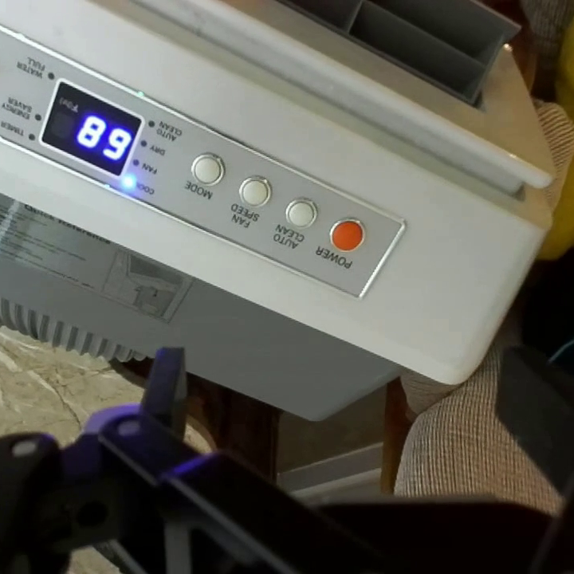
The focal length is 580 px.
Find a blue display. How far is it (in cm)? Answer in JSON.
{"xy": [92, 130], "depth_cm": 27.6}
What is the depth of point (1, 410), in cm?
80.1
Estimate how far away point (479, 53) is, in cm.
33.1
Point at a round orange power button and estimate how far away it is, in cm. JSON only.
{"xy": [347, 232], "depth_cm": 29.7}
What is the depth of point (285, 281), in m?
0.309
